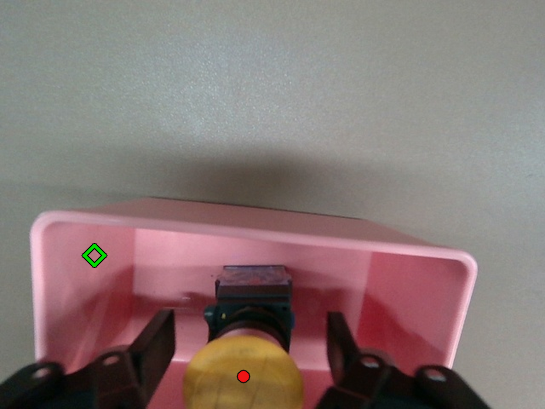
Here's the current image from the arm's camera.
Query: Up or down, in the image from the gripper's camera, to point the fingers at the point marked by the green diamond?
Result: up
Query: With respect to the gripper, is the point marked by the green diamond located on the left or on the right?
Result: left
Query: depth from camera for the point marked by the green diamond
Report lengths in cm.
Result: 13.0
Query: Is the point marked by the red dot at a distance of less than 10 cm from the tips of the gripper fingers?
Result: Yes
